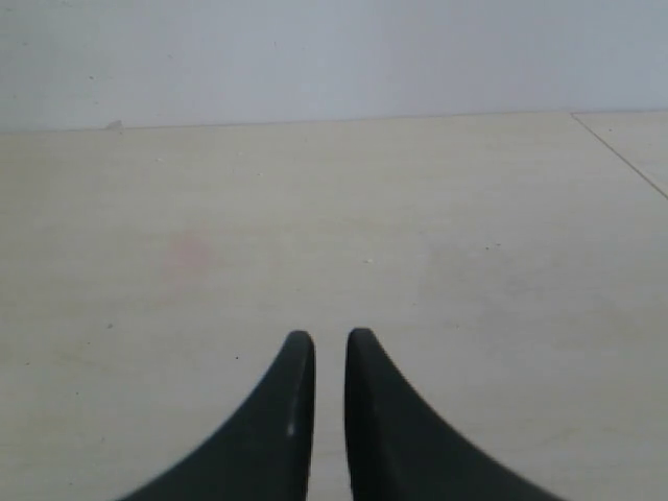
* **camera range to the spot at pixel (252, 64) (cm):** 63.9
* **the spot at pixel (25, 446) or the spot at pixel (138, 173) farther away:** spot at pixel (138, 173)
* **more distant of the spot at pixel (168, 77) / the spot at pixel (66, 215):** spot at pixel (168, 77)
